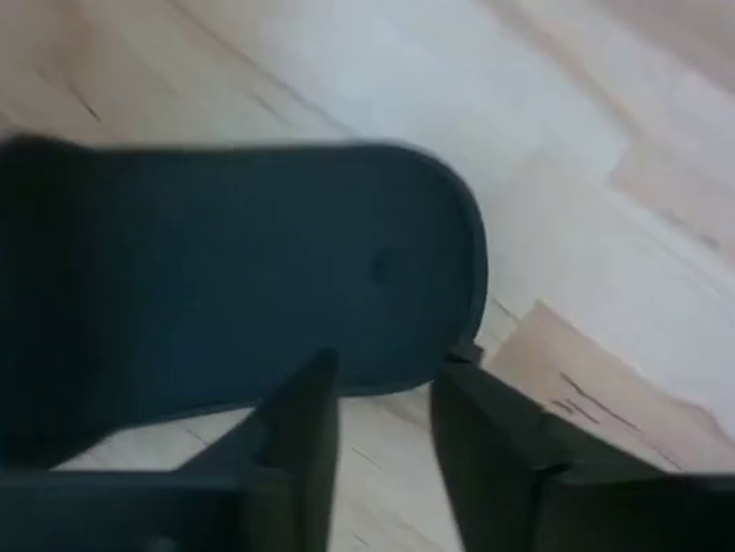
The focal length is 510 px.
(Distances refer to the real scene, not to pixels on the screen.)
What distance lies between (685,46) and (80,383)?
0.21 metres

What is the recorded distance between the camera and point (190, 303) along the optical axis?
153 mm

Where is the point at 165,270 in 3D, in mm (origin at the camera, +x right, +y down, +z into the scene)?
(-61, -2, 151)

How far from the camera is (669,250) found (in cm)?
17.0

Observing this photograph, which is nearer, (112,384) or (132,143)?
(112,384)

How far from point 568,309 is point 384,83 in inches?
3.80

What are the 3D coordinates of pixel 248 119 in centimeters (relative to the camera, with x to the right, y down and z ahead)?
(-4.1, -5.4, 17.4)

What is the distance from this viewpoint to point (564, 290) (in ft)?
0.56

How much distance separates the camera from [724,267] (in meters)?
0.17

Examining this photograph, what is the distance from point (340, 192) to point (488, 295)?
0.204 feet

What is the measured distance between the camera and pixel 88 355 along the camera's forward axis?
5.73 inches

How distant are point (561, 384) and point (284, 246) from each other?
0.10 m

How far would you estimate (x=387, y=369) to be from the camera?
15.4cm

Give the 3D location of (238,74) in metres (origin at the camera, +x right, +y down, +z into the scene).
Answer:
(-0.044, -0.069, 0.173)

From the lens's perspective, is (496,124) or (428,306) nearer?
(428,306)

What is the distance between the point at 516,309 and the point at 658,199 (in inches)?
2.24

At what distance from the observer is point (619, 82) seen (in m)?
0.17

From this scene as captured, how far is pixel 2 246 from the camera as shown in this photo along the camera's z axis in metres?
0.12

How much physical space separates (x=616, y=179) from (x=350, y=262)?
0.301 feet

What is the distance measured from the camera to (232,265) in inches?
6.01
